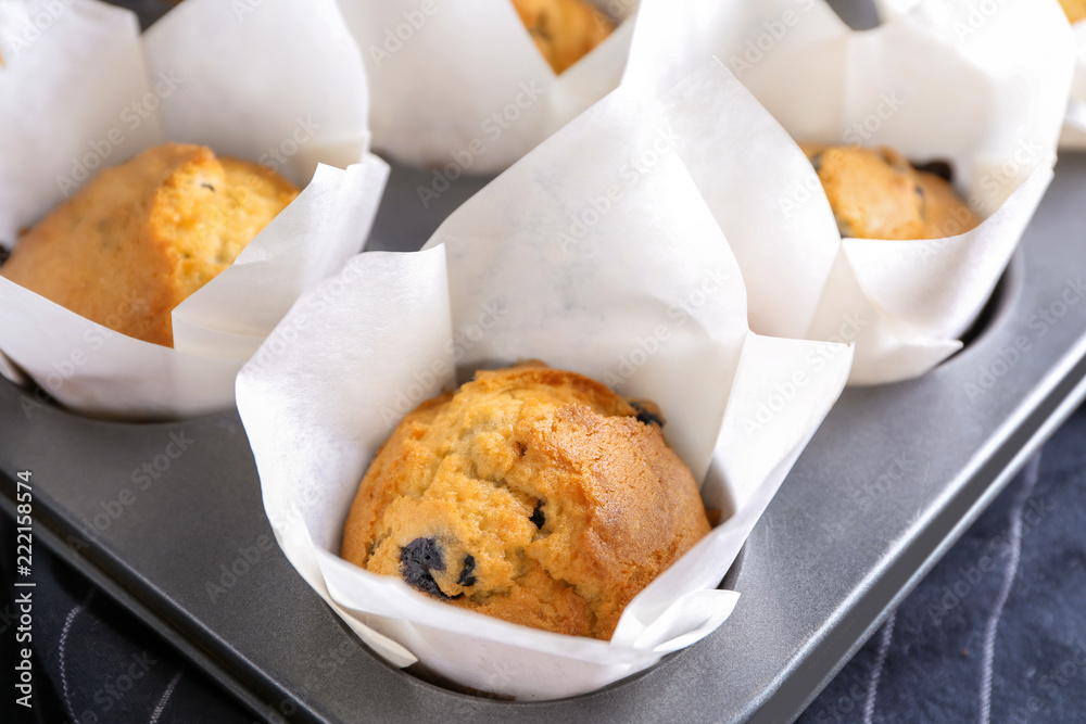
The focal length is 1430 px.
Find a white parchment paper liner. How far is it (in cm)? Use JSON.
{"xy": [564, 319], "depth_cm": 26.3}
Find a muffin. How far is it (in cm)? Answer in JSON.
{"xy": [527, 499], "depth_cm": 24.2}
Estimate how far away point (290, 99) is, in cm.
29.1
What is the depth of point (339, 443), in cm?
25.0
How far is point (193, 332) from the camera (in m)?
0.25
